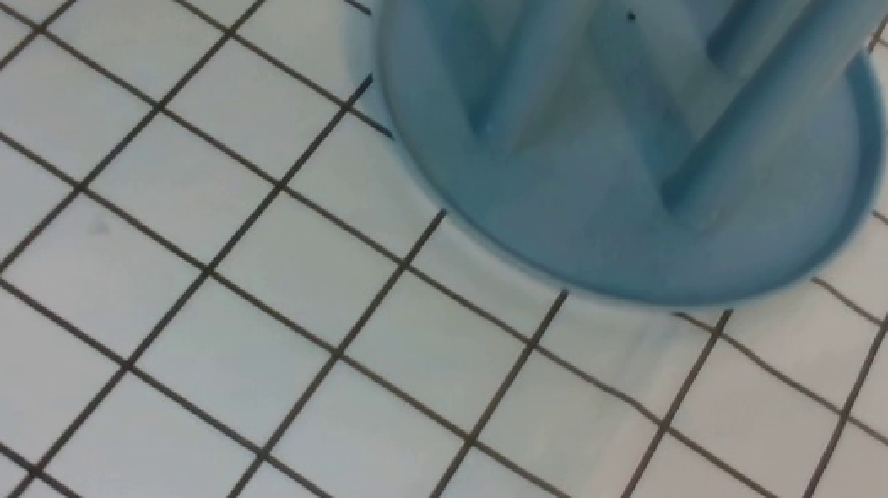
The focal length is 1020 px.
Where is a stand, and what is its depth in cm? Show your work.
Pixel: (630, 205)
Edges: (392, 129), (887, 129)
Apparent span = 887 - 392 = 495 px
Real span ≈ 18.3 cm
Depth = focal length · real span / apparent span = 1020 · 18.3 / 495 = 37.7 cm
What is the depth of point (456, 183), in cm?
34.4
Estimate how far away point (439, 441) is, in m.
0.309
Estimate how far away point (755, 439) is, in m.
0.326
